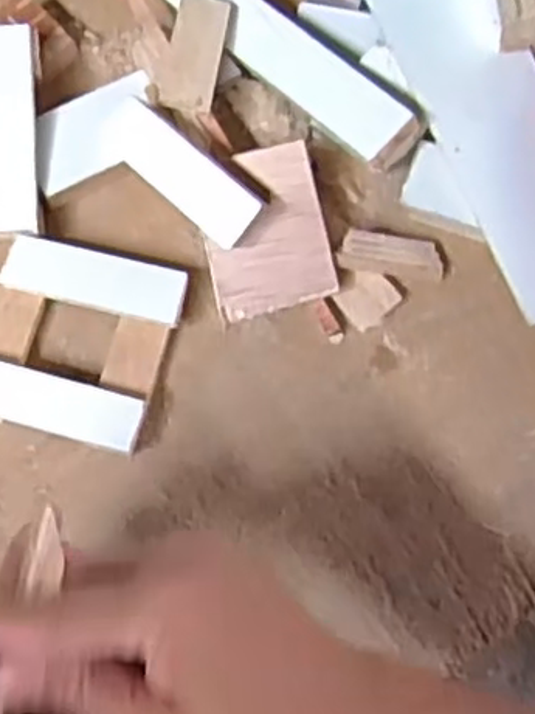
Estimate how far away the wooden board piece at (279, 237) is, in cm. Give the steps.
Edge pixels: (243, 152), (280, 311)
True span ≈ 8.1 cm
Apparent span = √((280 − 243)² + (311 − 152)²) = 163 px
Focal length ≈ 980 px
Distance = focal length × true span / apparent span = 980 × 8.1 / 163 = 48.7 cm
